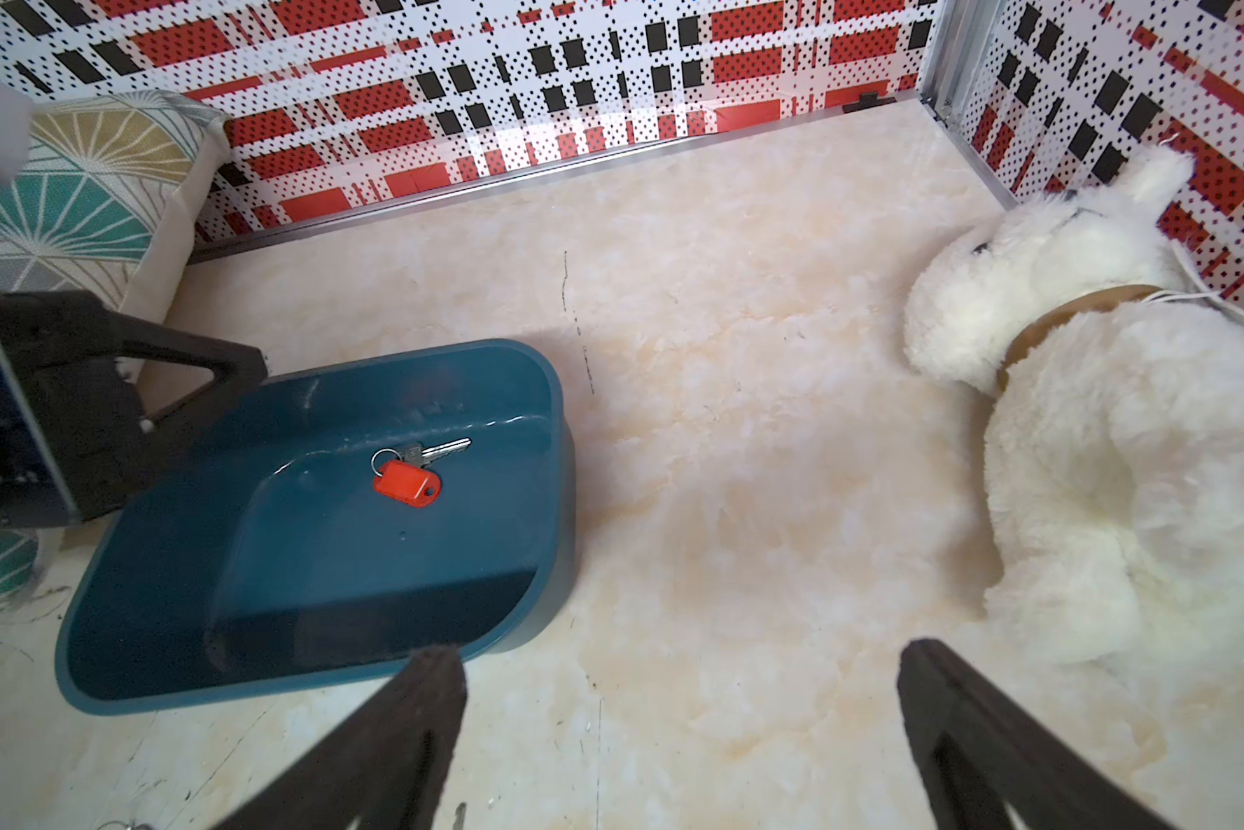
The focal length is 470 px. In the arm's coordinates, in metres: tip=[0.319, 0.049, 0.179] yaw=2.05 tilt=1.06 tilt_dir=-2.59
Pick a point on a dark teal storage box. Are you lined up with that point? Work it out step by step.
Dark teal storage box: pixel (263, 579)
Spot straight below the gripper: (720, 724)
Offset right in the picture ≈ -0.282 m
Offset up in the picture ≈ 0.070 m
Picture right, in the arm's axes = (cos(yaw), sin(yaw)) = (cos(2.05), sin(2.05)) = (-0.461, 0.887)
Picture up, in the arm's axes = (-sin(yaw), cos(yaw)) = (-0.887, -0.461)
Move = offset right × picture right + offset up × picture up = -0.282 × (-0.461, 0.887) + 0.070 × (-0.887, -0.461) = (0.068, -0.282) m
Goal = tip + move = (0.319, 0.049) + (0.068, -0.282) = (0.387, -0.233) m
Length of the move = √(0.068² + (-0.282)²) = 0.290 m
Lined up (within 0.02 m)? 0.290 ≥ 0.02, so no
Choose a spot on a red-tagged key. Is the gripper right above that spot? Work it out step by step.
Red-tagged key: pixel (413, 485)
Spot straight below the gripper: (720, 724)
Offset right in the picture ≈ -0.194 m
Offset up in the picture ≈ 0.122 m
Picture right, in the arm's axes = (cos(yaw), sin(yaw)) = (cos(2.05), sin(2.05)) = (-0.461, 0.887)
Picture up, in the arm's axes = (-sin(yaw), cos(yaw)) = (-0.887, -0.461)
Move = offset right × picture right + offset up × picture up = -0.194 × (-0.461, 0.887) + 0.122 × (-0.887, -0.461) = (-0.019, -0.228) m
Goal = tip + move = (0.319, 0.049) + (-0.019, -0.228) = (0.300, -0.179) m
Length of the move = √((-0.019)² + (-0.228)²) = 0.229 m
Lined up (within 0.02 m)? 0.229 ≥ 0.02, so no
